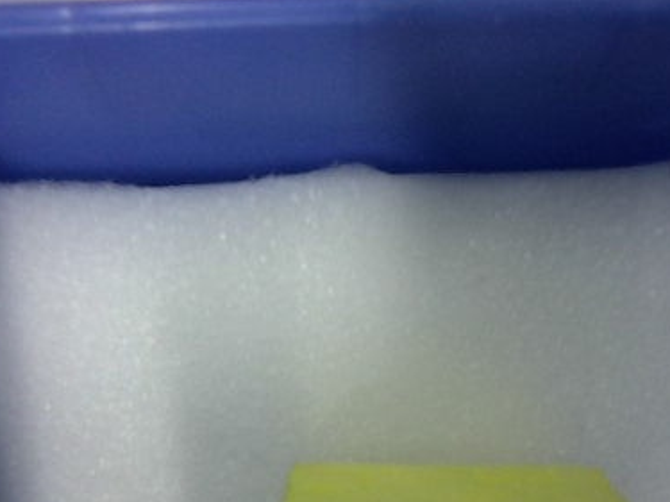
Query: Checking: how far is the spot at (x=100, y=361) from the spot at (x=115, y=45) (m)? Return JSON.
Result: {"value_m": 0.065}
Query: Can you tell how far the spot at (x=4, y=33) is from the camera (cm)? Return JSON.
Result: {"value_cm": 13.2}
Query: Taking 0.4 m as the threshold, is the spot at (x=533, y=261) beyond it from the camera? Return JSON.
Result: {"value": false}
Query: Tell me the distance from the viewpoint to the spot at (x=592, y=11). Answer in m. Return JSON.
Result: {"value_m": 0.133}
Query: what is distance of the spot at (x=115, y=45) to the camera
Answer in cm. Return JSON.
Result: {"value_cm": 13.5}
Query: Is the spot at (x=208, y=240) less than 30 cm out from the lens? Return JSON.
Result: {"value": true}
